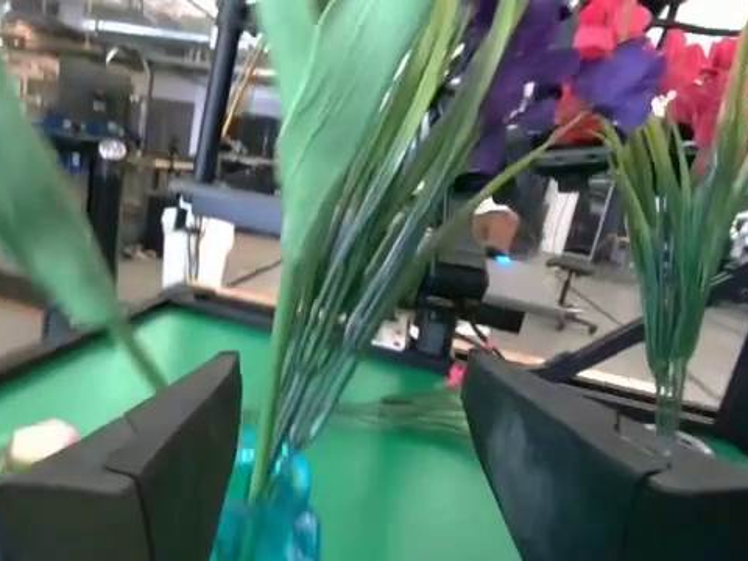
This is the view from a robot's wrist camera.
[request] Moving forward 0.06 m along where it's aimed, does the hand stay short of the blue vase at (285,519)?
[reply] no
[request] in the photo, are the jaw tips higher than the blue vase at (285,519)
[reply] Yes.
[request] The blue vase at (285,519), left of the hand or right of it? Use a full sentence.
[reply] To grasp the blue vase at (285,519), the jaws have to slide left.
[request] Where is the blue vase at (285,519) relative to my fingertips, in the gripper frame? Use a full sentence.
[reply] You'd move 0.018 m to the left, 0.075 m down and 0.034 m forward.
